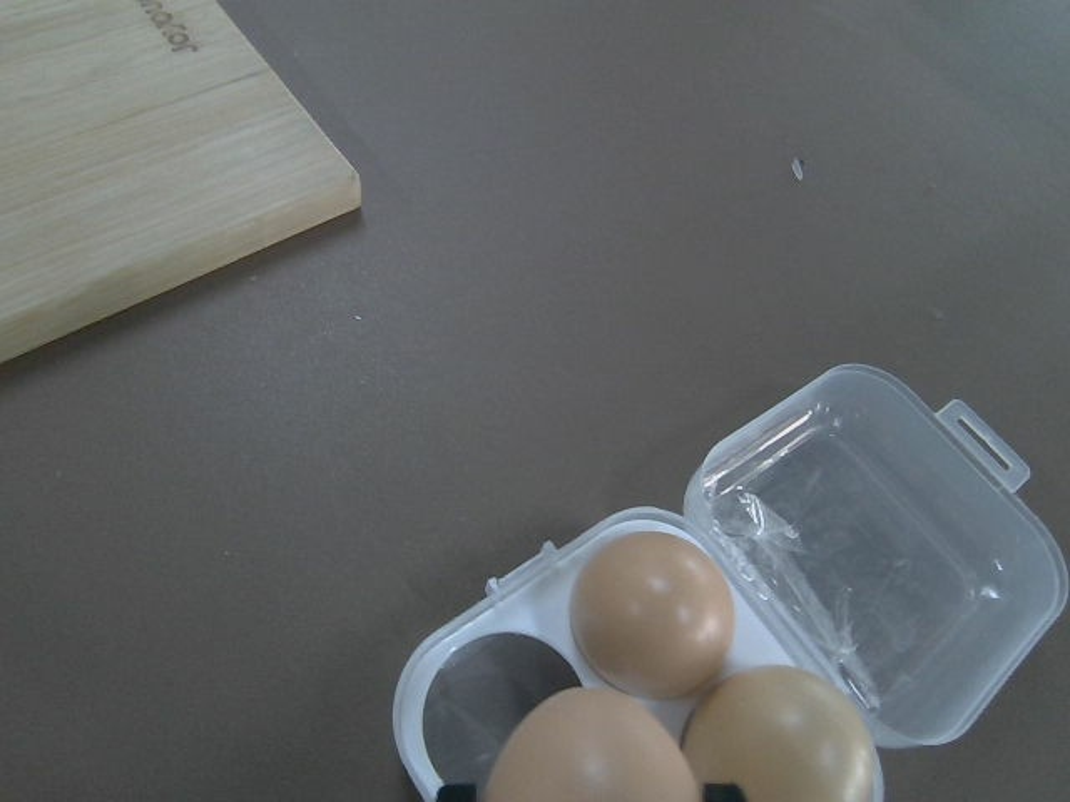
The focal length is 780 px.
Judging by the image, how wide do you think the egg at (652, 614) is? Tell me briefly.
The estimated width of the egg at (652, 614) is 4.1 cm.
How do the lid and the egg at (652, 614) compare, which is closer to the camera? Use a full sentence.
Between the lid and the egg at (652, 614), the one more in the foreground is the egg.
